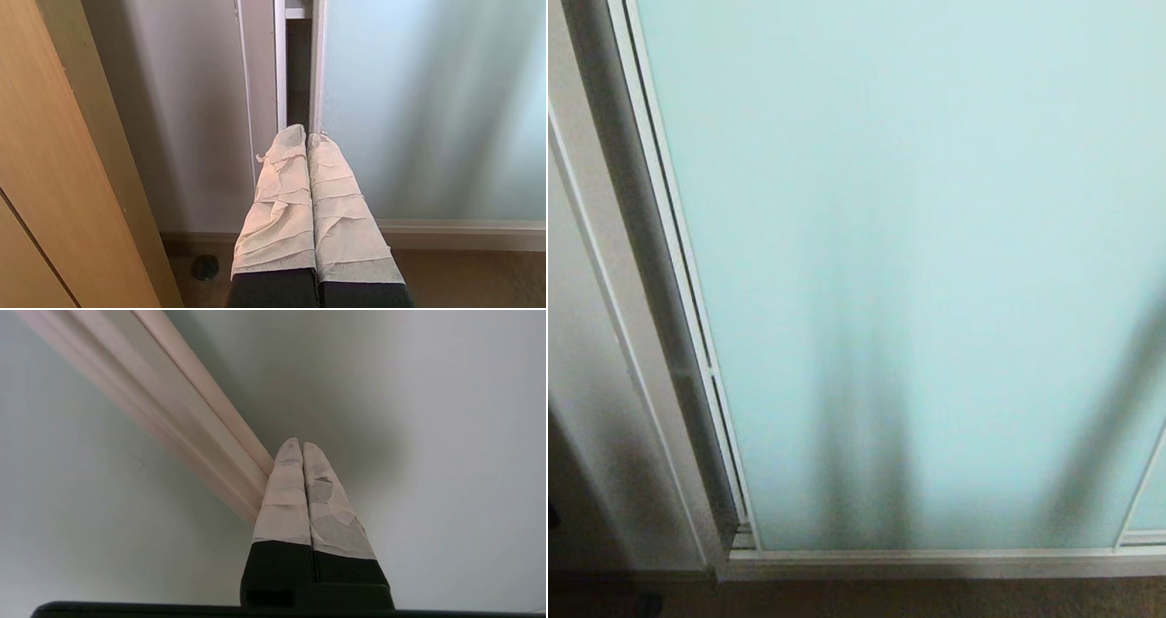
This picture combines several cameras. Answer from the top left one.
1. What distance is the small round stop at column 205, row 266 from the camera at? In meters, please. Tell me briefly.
Looks like 0.885 m.
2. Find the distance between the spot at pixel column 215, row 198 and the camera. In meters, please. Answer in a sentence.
The depth is 0.822 m.
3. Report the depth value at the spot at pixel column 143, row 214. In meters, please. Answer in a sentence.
It's about 0.430 m away.
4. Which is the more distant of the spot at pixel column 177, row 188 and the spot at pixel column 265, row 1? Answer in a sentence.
That would be the spot at pixel column 177, row 188.
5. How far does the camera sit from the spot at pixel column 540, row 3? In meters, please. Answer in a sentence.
It's 0.552 m away.
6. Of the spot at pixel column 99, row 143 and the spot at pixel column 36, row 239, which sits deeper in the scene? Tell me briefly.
The spot at pixel column 36, row 239, I'd say.
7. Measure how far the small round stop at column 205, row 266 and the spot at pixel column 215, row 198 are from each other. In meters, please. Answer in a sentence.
The distance is about 0.179 m.
